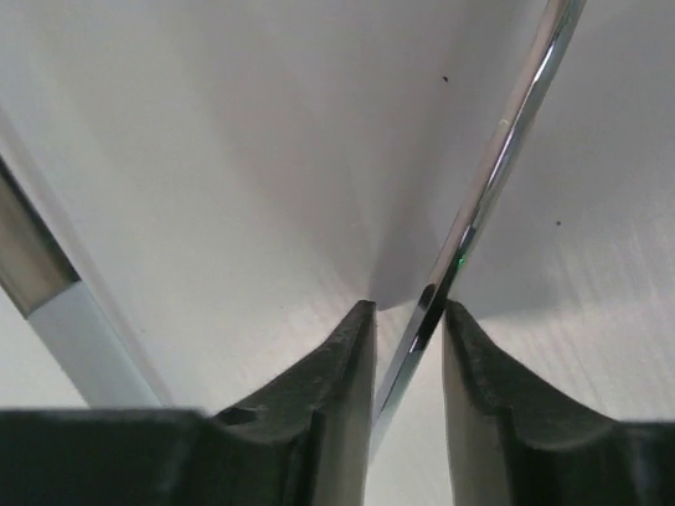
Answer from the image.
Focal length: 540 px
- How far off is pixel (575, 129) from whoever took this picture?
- Pixel (575, 129) has a depth from the camera of 0.120 meters.
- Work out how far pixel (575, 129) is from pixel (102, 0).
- The estimated distance from pixel (102, 0) to pixel (575, 129) is 0.120 meters.
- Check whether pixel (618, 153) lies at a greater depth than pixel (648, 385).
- No.
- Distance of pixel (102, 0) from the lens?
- The camera is separated from pixel (102, 0) by 0.140 meters.
